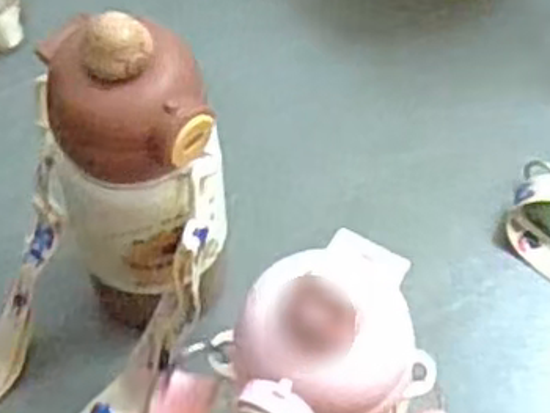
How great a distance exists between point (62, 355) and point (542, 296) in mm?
290

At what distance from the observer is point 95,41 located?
1.356 ft

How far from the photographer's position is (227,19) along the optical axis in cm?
68.8

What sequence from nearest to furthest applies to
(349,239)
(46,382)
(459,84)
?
(349,239) < (46,382) < (459,84)

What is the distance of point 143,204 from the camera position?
474 millimetres

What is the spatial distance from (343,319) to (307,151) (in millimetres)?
286

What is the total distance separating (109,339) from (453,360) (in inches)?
8.04

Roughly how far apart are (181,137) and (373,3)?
1.106ft

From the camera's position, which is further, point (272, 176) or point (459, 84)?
point (459, 84)

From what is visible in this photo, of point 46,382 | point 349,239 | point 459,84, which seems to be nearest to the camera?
point 349,239

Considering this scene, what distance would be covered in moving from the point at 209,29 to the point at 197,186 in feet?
0.781

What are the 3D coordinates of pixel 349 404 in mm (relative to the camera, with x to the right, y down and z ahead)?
(28, 73, 372)

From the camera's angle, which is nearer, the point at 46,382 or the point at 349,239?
the point at 349,239

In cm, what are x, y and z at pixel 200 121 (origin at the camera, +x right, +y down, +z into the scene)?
(-3.2, -3.7, 42.8)

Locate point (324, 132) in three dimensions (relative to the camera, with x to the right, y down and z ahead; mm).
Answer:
(32, -48, 647)

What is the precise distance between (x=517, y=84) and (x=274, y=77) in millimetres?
172

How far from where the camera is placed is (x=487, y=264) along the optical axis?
0.613 metres

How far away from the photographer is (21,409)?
0.575 meters

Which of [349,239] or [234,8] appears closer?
[349,239]

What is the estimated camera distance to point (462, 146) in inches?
25.82

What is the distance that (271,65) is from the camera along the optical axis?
66.6 centimetres

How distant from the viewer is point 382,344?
1.244ft

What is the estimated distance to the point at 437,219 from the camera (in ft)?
2.045
